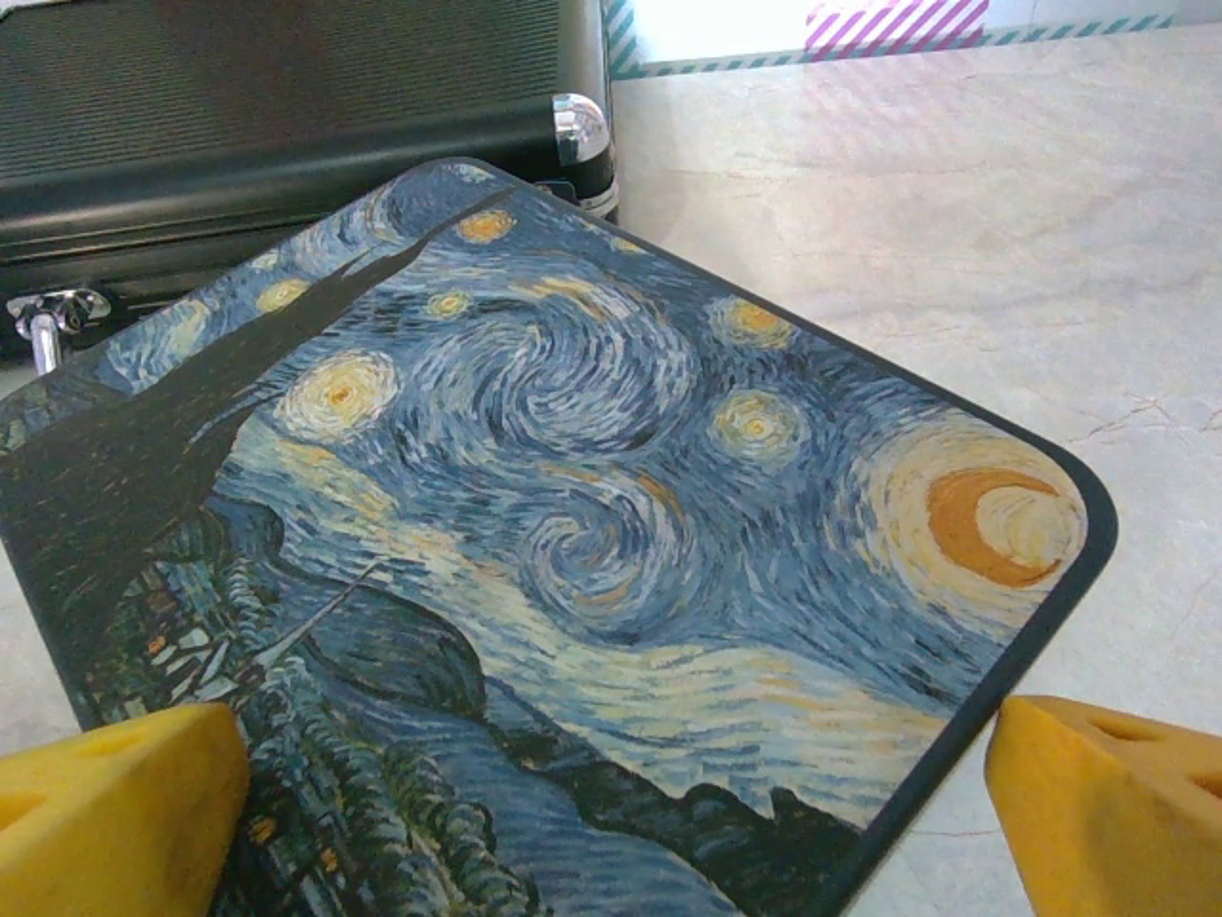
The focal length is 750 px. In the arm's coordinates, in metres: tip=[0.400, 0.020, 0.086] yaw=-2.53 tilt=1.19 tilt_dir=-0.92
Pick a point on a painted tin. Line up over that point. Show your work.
Painted tin: pixel (571, 518)
Spot straight below the gripper: (614, 744)
Gap right in the image ≈ -0.006 m
Gap up in the image ≈ 0.033 m
Image right, in the arm's axes = (cos(yaw), sin(yaw)) = (cos(-2.53), sin(-2.53)) = (-0.819, -0.574)
Image up, in the arm's axes = (-sin(yaw), cos(yaw)) = (0.574, -0.819)
Move = gap right × image right + gap up × image up = -0.006 × (-0.819, -0.574) + 0.033 × (0.574, -0.819) = (0.024, -0.024) m
Goal = tip + move = (0.400, 0.020) + (0.024, -0.024) = (0.424, -0.004) m
Length of the move = √(0.024² + (-0.024)²) = 0.034 m
Already lined up (within 0.02 m)? 0.034 ≥ 0.02, so no
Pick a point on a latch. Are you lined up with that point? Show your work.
Latch: pixel (65, 310)
Spot straight below the gripper: (614, 744)
Gap right in the image ≈ -0.190 m
Gap up in the image ≈ 0.171 m
Image right, in the arm's axes = (cos(yaw), sin(yaw)) = (cos(-2.53), sin(-2.53)) = (-0.819, -0.574)
Image up, in the arm's axes = (-sin(yaw), cos(yaw)) = (0.574, -0.819)
Move = gap right × image right + gap up × image up = -0.190 × (-0.819, -0.574) + 0.171 × (0.574, -0.819) = (0.254, -0.031) m
Goal = tip + move = (0.400, 0.020) + (0.254, -0.031) = (0.654, -0.011) m
Length of the move = √(0.254² + (-0.031)²) = 0.256 m
Lined up (within 0.02 m)? 0.256 ≥ 0.02, so no
